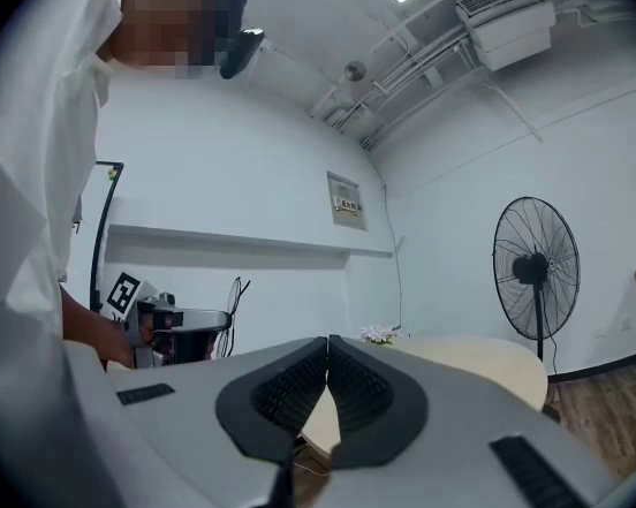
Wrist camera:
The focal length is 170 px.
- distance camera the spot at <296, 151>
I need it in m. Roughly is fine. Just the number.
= 1.4
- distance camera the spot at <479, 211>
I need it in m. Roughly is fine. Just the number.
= 1.2
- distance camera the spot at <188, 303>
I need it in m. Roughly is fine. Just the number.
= 0.8
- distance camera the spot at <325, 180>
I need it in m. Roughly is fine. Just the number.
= 1.5
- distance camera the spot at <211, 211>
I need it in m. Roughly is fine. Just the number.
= 0.9
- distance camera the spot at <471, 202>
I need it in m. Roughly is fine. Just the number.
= 1.2
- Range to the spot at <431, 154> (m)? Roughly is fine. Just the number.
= 1.5
